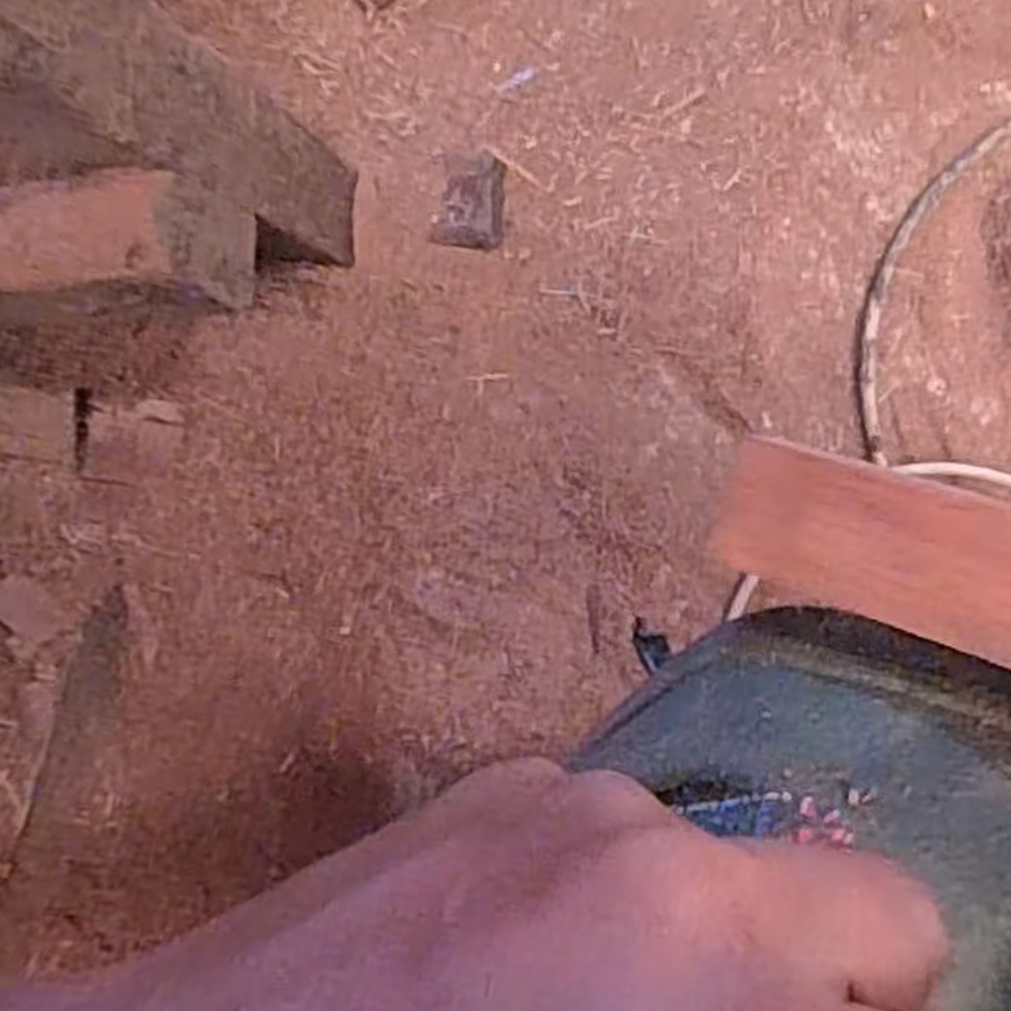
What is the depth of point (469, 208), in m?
0.596
